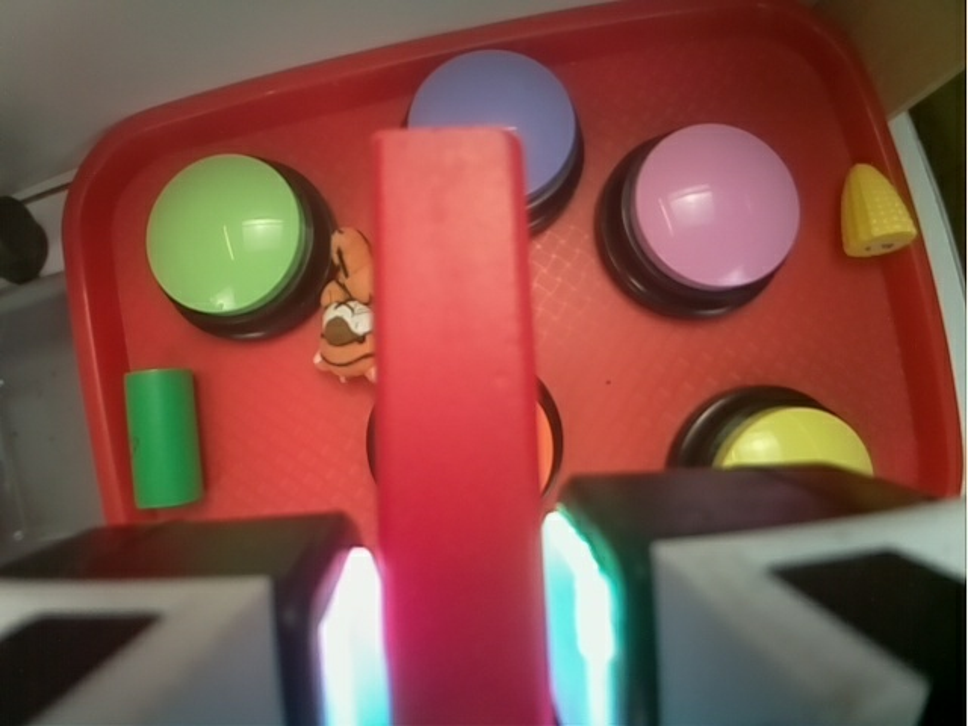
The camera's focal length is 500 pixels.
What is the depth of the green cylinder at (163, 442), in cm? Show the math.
Physical size ~ 6.2 cm
Endpoints: (157, 369), (170, 506)
Size in pixels = sqrt((170 - 157)**2 + (506 - 369)**2) = 138 px
Depth = focal length * physical size / size in pixels = 500 * 6.2 / 138 = 22.5 cm
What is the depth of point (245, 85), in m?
0.237
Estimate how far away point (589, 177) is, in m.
0.236
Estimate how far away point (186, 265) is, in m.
0.214
